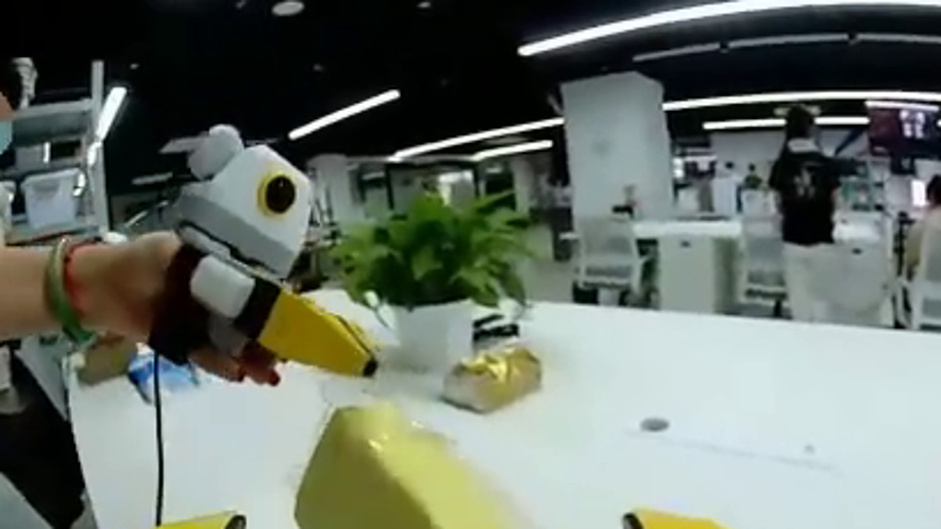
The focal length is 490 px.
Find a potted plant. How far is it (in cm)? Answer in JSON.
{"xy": [433, 265], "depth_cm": 80.0}
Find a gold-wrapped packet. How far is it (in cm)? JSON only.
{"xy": [491, 378], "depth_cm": 70.2}
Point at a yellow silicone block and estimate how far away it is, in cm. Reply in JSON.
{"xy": [392, 511], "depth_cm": 16.8}
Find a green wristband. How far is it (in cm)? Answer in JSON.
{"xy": [58, 295], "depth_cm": 24.4}
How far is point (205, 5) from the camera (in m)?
2.814
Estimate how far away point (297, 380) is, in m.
0.944
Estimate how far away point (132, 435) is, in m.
0.708
